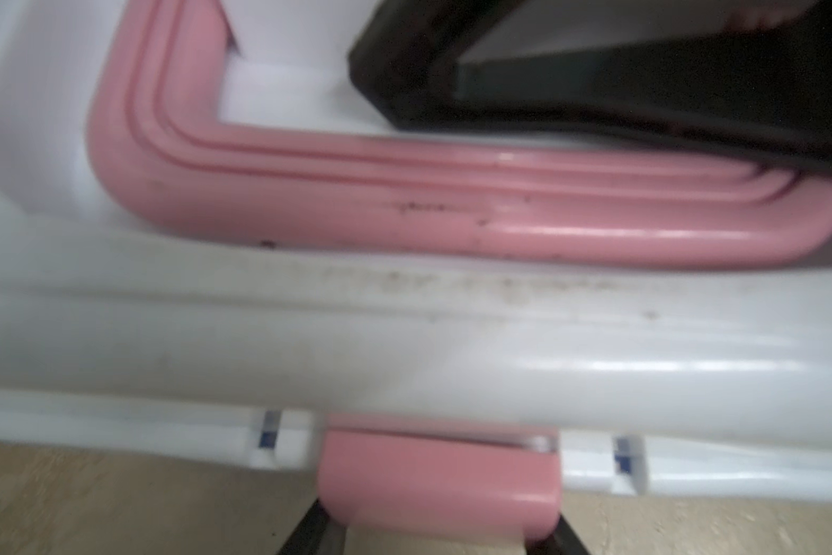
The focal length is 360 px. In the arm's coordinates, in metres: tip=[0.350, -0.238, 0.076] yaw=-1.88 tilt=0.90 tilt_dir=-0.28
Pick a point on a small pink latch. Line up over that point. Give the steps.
Small pink latch: at (439, 477)
Where the gripper would land: (431, 511)
Offset right in the image ≈ 0.003 m
Offset up in the image ≈ 0.007 m
Image right, in the arm's axes = (cos(yaw), sin(yaw)) = (cos(-1.88), sin(-1.88)) = (-0.304, -0.953)
Image up, in the arm's axes = (-sin(yaw), cos(yaw)) = (0.953, -0.304)
Move = offset right × image right + offset up × image up = 0.003 × (-0.304, -0.953) + 0.007 × (0.953, -0.304) = (0.006, -0.005) m
Goal = tip + move = (0.350, -0.238) + (0.006, -0.005) = (0.356, -0.243) m
Distance to move = √(0.006² + (-0.005)²) = 0.008 m
Lined up before the move (within 0.02 m)? 0.008 < 0.02, so yes
